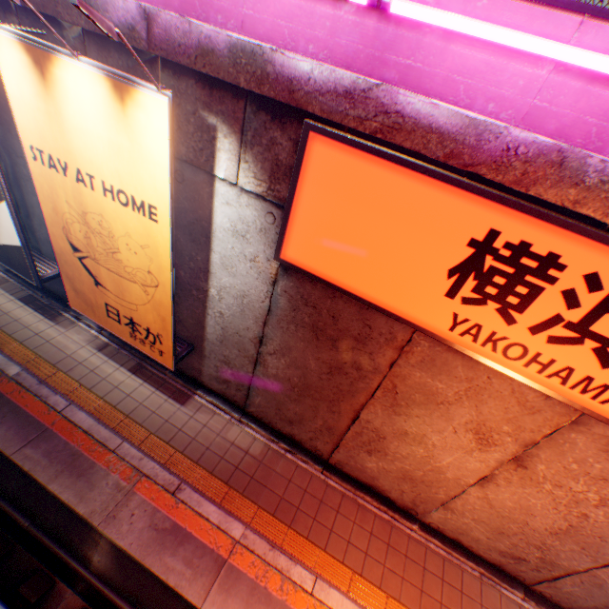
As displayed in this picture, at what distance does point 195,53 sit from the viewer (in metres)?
3.12

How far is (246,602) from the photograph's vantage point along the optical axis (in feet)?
14.9

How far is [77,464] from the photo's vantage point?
209 inches

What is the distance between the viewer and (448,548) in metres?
5.62

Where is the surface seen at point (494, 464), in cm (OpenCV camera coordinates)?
(273, 231, 438)

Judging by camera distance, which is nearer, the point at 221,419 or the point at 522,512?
the point at 522,512

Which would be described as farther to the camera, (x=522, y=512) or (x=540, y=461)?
(x=522, y=512)

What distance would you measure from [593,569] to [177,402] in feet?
24.8

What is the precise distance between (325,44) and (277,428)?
6214mm

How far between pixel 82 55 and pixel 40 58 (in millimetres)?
626

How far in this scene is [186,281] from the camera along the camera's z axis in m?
5.30

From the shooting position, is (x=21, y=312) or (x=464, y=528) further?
(x=21, y=312)

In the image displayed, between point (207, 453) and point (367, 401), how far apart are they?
3394 mm

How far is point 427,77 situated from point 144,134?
9.68ft

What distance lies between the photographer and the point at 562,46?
2.29 metres

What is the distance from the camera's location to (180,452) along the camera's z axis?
5.84 m

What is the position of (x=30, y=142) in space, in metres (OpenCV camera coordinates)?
(-3.76, -2.23, 4.18)

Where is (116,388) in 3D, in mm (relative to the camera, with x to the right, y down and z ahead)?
(-4000, 1792, 6480)

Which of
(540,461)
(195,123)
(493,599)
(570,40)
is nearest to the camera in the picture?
(570,40)

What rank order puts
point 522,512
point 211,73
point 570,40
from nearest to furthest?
point 570,40, point 211,73, point 522,512

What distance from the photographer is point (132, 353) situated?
23.5 ft

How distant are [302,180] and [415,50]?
5.00 feet

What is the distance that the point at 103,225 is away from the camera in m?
4.41
